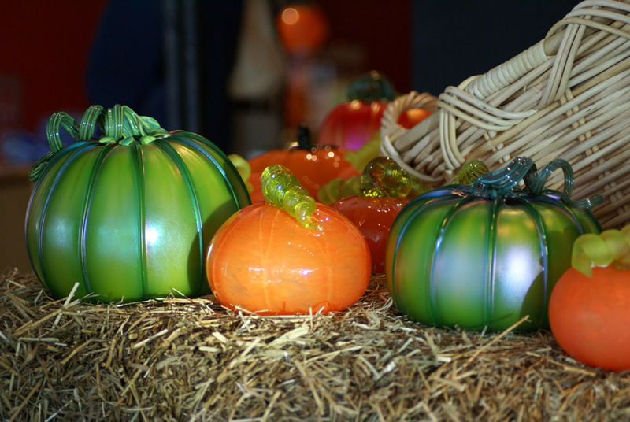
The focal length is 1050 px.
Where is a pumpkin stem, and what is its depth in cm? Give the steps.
Location: (107, 126)
Edges: (47, 140), (154, 120)
Size in pixels = sqrt((154 - 47)**2 + (140 - 120)**2) = 109 px
Actual size ~ 10.4 cm
Distance from the camera = focal length * actual size / size in pixels = 1050 * 10.4 / 109 = 100.2 cm
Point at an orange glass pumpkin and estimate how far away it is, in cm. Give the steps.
Location: (287, 257)
Edges: (207, 255), (369, 260)
Size in pixels = sqrt((369 - 207)**2 + (260 - 255)**2) = 162 px
Actual size ~ 13.8 cm
Distance from the camera = focal length * actual size / size in pixels = 1050 * 13.8 / 162 = 89.4 cm
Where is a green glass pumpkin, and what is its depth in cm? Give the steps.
Location: (127, 206)
Edges: (26, 228), (242, 183)
Size in pixels = sqrt((242 - 26)**2 + (228 - 183)**2) = 221 px
Actual size ~ 20.1 cm
Distance from the camera = focal length * actual size / size in pixels = 1050 * 20.1 / 221 = 95.5 cm
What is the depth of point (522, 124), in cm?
97.9
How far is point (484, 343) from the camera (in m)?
0.832
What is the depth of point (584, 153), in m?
0.973
